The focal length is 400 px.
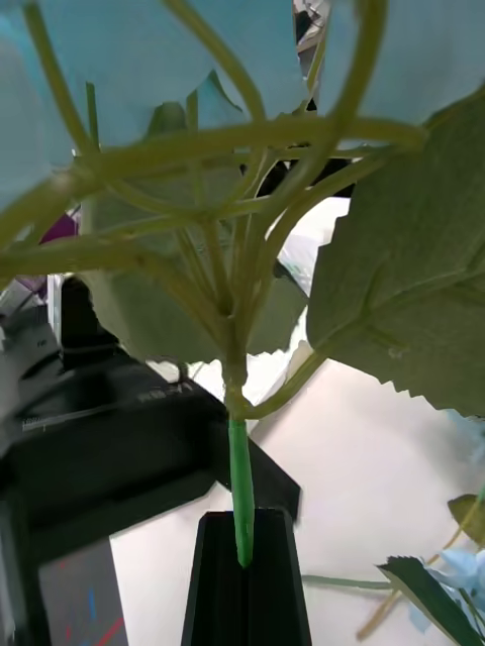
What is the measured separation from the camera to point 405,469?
39.5cm

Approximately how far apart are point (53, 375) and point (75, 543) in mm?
78

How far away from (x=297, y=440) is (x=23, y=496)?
1.291 feet

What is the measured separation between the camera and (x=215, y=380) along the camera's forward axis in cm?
68.5

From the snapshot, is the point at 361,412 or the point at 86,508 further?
the point at 361,412

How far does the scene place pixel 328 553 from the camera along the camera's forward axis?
39.6 centimetres

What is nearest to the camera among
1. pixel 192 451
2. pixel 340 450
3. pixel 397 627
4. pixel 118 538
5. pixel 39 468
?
pixel 39 468

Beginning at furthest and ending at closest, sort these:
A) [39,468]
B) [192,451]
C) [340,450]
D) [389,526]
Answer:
1. [340,450]
2. [389,526]
3. [192,451]
4. [39,468]

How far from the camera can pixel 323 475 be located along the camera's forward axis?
451mm

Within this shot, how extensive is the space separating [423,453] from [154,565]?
392 mm

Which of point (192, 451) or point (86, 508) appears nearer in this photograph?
point (86, 508)

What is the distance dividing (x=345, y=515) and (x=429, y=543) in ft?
0.283

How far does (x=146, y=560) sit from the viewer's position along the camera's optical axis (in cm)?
55.8

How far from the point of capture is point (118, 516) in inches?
7.11

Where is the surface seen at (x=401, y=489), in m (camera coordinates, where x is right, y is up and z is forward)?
(0.161, -0.162, 0.387)

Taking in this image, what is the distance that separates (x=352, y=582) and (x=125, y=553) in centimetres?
37.2

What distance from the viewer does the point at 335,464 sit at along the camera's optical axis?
0.449 meters

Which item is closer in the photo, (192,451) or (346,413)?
(192,451)

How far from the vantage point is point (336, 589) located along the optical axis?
371 millimetres

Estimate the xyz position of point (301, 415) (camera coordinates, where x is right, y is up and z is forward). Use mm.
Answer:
(85, -121, 526)

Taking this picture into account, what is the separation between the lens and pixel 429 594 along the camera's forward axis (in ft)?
0.737

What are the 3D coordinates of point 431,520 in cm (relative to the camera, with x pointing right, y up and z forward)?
(17.5, -17.7, 35.3)

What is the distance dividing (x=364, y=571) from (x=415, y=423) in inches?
6.01
